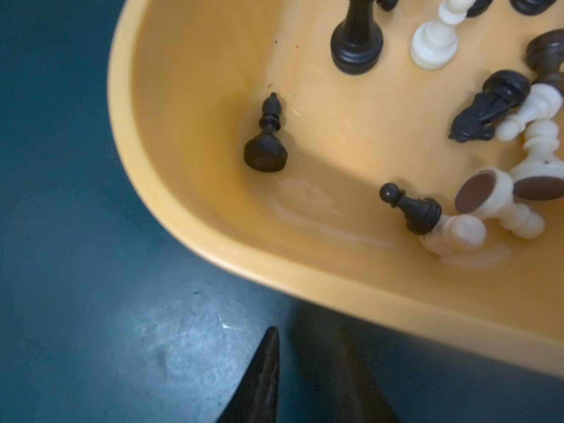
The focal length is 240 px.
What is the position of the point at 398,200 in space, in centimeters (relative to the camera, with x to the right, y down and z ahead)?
(4.9, -0.5, 9.7)

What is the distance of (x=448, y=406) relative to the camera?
99mm

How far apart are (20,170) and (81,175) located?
0.037m

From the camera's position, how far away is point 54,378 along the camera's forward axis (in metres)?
0.123

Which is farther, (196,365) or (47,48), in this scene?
(47,48)

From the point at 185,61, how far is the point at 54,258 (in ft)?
0.412

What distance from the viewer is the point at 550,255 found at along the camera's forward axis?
0.279 ft

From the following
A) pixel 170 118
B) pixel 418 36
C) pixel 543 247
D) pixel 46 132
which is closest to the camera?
pixel 170 118

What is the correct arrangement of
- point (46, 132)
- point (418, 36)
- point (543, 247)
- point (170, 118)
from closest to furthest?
point (170, 118), point (543, 247), point (418, 36), point (46, 132)

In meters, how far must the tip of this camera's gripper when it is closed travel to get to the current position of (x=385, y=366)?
0.043

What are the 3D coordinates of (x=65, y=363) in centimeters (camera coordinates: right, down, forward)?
(-10.4, 6.9, 12.3)

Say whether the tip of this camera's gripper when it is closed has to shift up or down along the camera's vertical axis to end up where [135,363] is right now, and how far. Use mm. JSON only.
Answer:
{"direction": "down", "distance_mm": 18}

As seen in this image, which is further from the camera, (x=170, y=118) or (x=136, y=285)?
(x=136, y=285)

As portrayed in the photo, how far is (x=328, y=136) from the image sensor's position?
11.8 cm

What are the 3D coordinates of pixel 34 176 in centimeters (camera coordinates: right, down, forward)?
(-13.8, -1.9, 14.2)

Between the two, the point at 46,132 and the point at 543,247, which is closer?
the point at 543,247

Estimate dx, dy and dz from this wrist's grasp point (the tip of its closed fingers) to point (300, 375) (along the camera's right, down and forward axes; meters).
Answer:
(0.002, 0.020, 0.013)

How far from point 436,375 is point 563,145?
11.1 cm

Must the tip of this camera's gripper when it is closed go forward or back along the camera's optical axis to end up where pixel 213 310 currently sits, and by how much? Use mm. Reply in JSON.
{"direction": "forward", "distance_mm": 22}

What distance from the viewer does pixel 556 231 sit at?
0.088m

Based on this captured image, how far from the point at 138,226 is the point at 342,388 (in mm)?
118

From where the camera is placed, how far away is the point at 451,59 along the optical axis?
0.383ft

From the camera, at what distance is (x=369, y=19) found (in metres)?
0.098

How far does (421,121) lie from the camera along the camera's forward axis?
0.114m

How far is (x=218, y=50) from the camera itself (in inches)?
3.42

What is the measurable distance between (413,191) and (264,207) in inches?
2.78

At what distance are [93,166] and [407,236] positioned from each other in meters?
0.169
